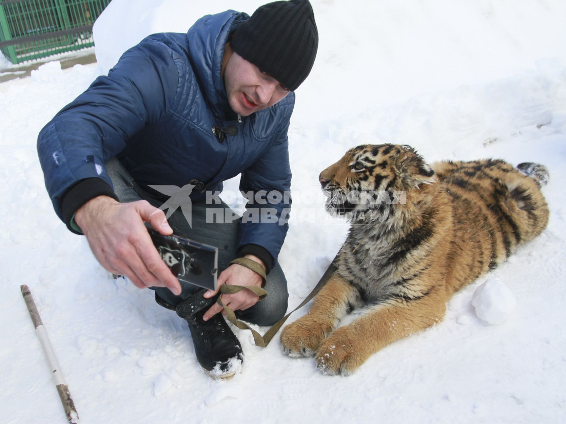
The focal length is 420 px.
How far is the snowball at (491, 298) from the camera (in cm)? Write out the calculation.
Opposite edges: (479, 285), (505, 320)
Real size ≈ 24.0 cm
Size in pixels = sqrt((505 - 479)^2 + (320 - 285)^2) = 44 px
Distance from the camera = focal length * real size / size in pixels = 420 * 24.0 / 44 = 229.1 cm
